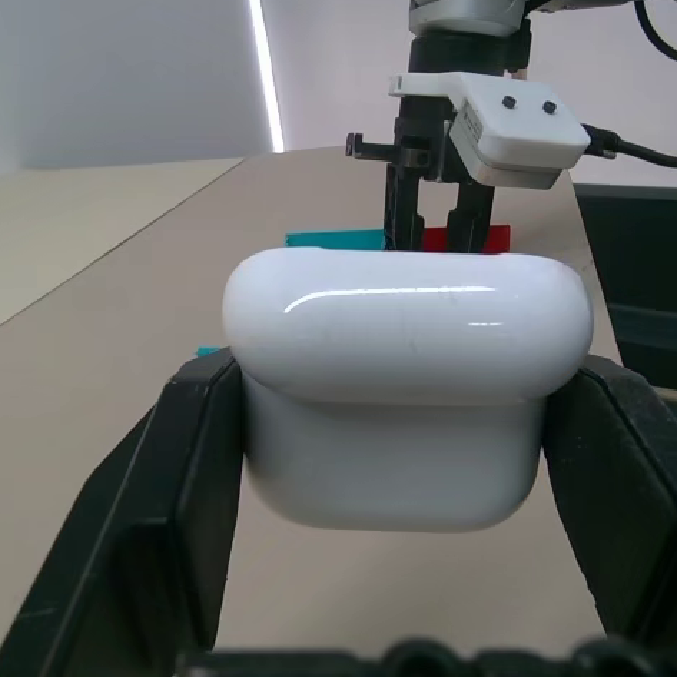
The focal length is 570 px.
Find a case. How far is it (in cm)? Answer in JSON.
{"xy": [408, 384], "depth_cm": 7.6}
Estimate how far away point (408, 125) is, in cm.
26.5
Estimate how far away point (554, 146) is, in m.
0.20
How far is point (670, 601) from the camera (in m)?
0.06
